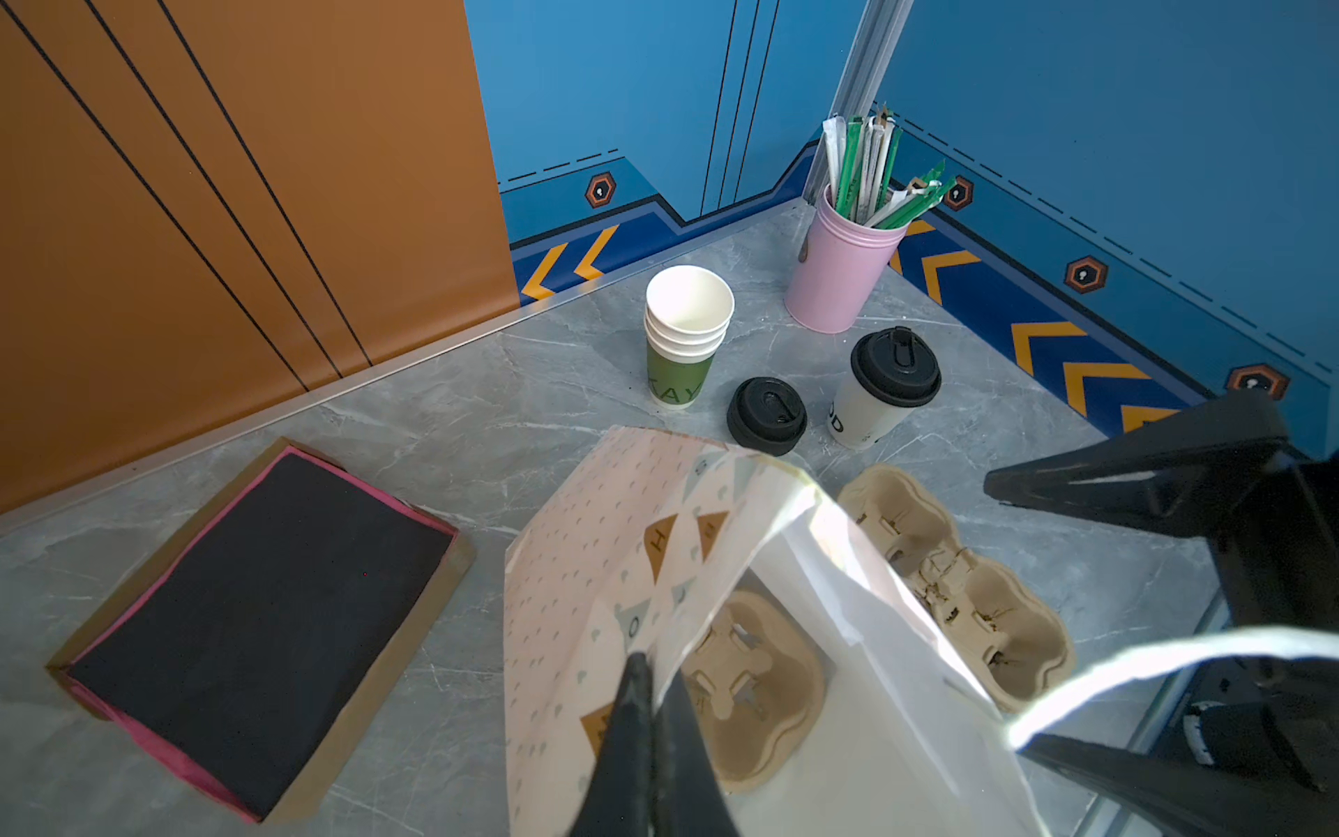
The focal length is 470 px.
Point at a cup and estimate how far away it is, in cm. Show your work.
Location: (895, 379)
Endpoints: (851, 353), (902, 419)
Apparent span = √((902 − 851)² + (419 − 353)²) = 83 px
Real span ≈ 8.2 cm
Depth = focal length × real span ÷ apparent span = 470 × 8.2 ÷ 83 = 46.4 cm
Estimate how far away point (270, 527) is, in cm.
40.9
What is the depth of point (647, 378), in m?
0.593
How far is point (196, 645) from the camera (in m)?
0.359
